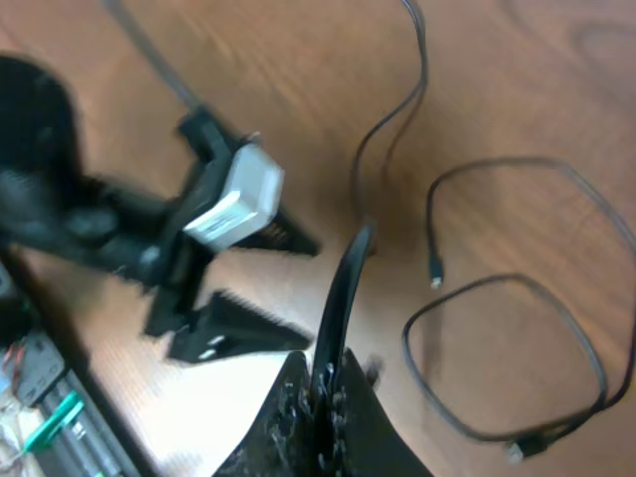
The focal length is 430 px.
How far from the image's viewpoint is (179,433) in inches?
17.65

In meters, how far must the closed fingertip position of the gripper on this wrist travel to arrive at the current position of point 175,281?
0.163

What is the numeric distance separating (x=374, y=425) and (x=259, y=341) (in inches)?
7.86

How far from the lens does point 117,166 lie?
55.0cm

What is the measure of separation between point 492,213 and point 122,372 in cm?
43.2

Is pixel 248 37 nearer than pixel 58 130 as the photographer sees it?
No

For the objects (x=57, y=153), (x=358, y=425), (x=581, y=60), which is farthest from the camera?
(x=581, y=60)

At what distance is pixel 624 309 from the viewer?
1.223ft

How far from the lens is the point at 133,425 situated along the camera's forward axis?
0.463m

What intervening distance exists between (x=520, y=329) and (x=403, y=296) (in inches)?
4.22

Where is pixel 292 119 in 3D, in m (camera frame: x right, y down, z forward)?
(-0.030, -0.138, 0.499)

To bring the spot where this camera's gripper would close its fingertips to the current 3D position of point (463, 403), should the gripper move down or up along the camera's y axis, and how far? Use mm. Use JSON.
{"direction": "down", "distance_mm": 114}

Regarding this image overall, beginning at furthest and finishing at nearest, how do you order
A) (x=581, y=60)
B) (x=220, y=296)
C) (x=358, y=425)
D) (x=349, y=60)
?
(x=349, y=60)
(x=581, y=60)
(x=220, y=296)
(x=358, y=425)

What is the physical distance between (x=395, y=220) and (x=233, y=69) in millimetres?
285

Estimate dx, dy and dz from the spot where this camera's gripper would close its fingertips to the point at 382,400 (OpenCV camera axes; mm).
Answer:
(62, 118, 310)

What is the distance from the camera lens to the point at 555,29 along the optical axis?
1.457 ft

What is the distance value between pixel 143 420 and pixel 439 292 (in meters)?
0.342

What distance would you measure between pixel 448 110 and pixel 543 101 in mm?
92

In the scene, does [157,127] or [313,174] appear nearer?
[313,174]

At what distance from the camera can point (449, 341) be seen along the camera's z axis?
40.2 cm

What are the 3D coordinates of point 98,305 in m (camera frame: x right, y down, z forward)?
(-0.263, 0.081, 0.510)

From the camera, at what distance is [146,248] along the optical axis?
0.245 m

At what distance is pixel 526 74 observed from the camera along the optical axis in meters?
0.441

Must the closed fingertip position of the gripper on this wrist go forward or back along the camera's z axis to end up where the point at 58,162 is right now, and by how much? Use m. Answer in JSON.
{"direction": "forward", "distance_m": 0.088}

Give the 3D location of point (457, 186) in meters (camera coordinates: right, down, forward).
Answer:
(0.140, -0.052, 0.433)

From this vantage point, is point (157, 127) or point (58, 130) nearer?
point (58, 130)

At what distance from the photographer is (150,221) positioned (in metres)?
0.250
